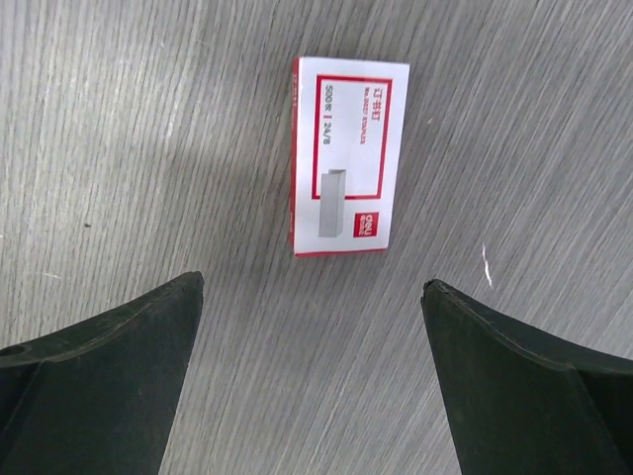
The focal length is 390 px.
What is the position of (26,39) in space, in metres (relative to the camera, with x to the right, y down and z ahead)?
(-0.092, -0.062, 0.121)

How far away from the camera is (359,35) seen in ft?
0.449

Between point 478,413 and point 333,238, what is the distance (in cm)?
7.6

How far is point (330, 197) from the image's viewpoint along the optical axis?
0.143m

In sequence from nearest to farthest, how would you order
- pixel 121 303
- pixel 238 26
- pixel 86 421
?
pixel 86 421 → pixel 238 26 → pixel 121 303

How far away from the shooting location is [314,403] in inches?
7.70

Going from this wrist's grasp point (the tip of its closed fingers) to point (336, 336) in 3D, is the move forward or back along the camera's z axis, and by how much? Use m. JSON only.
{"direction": "forward", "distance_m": 0.034}

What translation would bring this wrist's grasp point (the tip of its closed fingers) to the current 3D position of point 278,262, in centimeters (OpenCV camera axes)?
(-1.4, -0.7, 1.4)

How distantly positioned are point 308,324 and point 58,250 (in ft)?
0.345

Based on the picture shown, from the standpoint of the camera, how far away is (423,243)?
0.172 metres

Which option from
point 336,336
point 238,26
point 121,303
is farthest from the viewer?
point 336,336

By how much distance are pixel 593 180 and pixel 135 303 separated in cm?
19.5

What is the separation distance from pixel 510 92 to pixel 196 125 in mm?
123

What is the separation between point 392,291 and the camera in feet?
0.586

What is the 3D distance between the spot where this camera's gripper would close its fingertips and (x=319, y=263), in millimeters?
19

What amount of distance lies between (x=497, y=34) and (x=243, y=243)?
0.416 ft

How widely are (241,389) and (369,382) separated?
0.209 ft

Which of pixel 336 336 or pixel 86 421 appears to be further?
pixel 336 336

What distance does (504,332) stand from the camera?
0.291 feet

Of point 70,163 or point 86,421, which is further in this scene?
point 70,163

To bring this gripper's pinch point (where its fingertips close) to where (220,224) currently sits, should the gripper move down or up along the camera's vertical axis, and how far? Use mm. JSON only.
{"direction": "up", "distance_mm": 23}

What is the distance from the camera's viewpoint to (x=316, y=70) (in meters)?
0.127

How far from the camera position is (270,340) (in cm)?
17.7

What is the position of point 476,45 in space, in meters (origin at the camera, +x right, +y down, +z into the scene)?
(0.060, -0.072, 0.145)

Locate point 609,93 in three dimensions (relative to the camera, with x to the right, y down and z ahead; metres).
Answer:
(0.123, -0.060, 0.161)

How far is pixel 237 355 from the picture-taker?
17.7 centimetres

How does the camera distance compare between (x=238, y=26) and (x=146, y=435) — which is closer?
(x=146, y=435)
